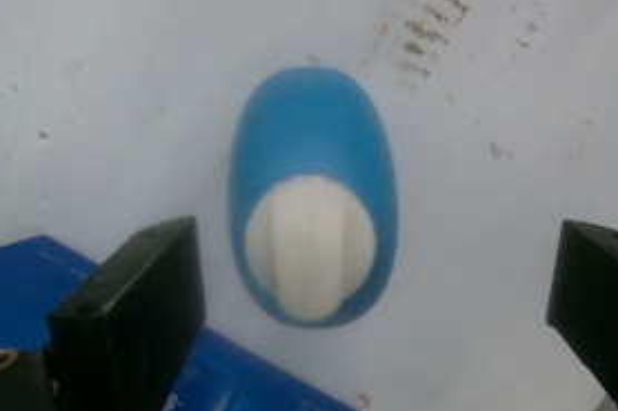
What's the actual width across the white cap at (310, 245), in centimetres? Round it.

3

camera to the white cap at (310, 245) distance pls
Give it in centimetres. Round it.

11

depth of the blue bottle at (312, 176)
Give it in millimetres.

123

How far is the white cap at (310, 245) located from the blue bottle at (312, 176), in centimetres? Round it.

2

